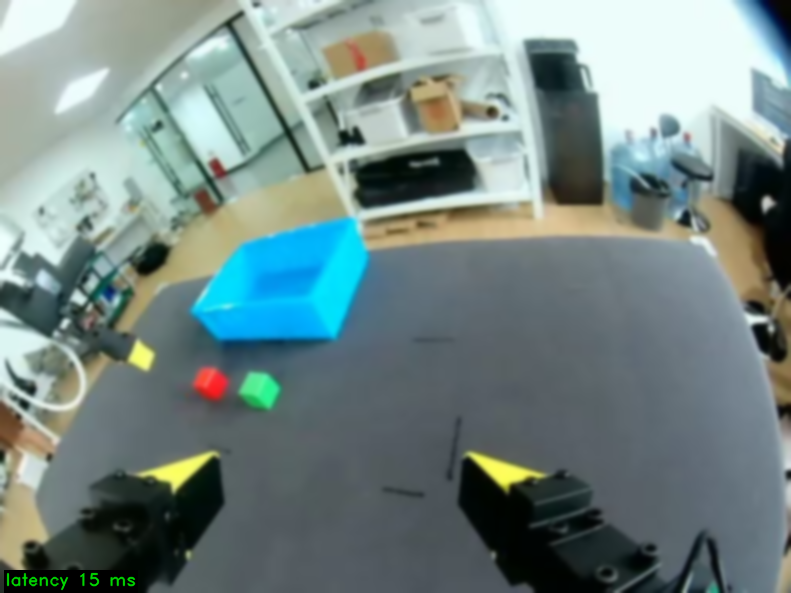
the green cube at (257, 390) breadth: 5 cm
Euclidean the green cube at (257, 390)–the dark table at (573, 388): 32 cm
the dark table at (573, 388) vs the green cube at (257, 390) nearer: the dark table
